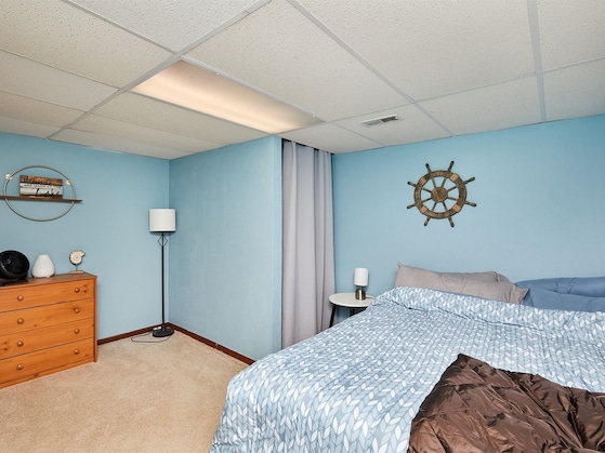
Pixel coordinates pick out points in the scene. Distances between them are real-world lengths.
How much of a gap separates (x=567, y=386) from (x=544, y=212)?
5.30 ft

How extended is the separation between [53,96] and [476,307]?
327 centimetres

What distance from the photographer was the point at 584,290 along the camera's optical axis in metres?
2.31

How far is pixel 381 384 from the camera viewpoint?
54.2 inches

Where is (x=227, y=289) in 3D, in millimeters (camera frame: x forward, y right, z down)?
(3370, -805, 672)

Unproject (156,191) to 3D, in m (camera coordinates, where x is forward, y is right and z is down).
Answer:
(4.03, -1.89, -0.45)

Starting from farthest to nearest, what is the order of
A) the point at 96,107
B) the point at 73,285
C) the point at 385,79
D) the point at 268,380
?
the point at 73,285, the point at 96,107, the point at 385,79, the point at 268,380

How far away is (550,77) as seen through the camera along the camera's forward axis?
5.98 feet

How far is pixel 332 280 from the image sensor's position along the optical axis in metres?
3.66

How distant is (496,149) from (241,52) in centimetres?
234

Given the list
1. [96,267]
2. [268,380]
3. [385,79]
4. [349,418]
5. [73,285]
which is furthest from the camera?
[96,267]

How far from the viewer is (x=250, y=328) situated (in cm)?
314

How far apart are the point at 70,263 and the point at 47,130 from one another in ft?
4.46

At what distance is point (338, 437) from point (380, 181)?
2675mm

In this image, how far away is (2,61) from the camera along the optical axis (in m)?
1.59

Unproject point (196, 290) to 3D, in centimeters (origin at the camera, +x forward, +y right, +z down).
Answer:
(374, -127, 76)

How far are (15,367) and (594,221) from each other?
15.6ft

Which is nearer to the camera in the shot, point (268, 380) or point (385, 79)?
point (268, 380)

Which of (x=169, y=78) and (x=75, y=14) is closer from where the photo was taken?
(x=75, y=14)

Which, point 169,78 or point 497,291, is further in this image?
point 497,291

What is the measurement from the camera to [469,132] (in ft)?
9.36

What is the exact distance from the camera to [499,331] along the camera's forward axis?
2.10m

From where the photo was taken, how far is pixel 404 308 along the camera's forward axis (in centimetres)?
262
